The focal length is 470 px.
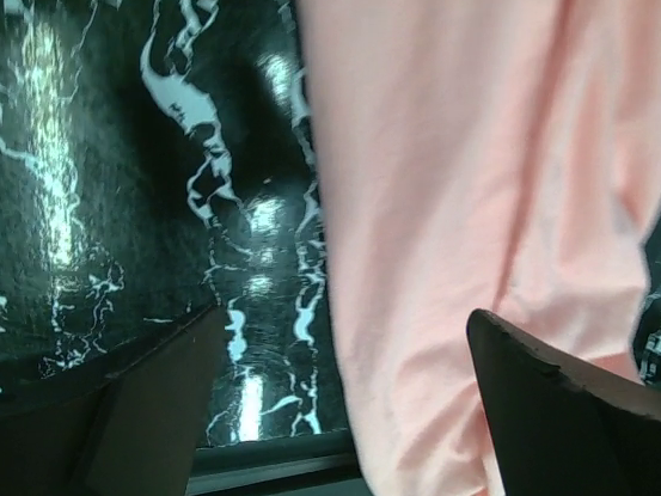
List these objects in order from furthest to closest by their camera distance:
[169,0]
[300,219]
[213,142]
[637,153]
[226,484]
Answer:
[226,484] > [637,153] > [300,219] > [213,142] > [169,0]

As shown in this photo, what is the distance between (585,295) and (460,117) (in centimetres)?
14.4

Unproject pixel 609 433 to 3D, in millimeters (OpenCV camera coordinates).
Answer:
(43, 29, 68)

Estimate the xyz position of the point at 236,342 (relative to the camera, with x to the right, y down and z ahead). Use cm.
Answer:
(-4.5, 4.5, 22.4)

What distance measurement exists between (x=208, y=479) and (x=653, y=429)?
252mm

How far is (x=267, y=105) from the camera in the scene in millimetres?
185

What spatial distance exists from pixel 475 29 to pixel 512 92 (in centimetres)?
3.2

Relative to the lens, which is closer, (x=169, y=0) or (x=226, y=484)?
(x=169, y=0)

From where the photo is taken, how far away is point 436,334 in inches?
9.88

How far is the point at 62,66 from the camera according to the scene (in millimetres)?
160

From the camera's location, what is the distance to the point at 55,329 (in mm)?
195

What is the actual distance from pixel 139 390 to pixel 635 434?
0.289 ft

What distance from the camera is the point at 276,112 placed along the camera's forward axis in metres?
0.19

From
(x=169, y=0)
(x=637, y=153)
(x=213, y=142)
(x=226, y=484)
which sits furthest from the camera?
(x=226, y=484)

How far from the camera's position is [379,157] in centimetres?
20.1

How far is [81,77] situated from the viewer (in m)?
0.16

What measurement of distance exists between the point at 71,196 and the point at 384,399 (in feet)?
0.60

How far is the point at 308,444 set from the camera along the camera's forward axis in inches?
10.61

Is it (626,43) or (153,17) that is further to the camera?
(626,43)

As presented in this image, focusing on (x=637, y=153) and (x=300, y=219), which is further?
(x=637, y=153)

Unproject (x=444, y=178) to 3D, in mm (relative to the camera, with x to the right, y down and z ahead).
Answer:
(52, -32, 213)

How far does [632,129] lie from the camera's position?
223mm

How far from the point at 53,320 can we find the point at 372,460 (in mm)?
190
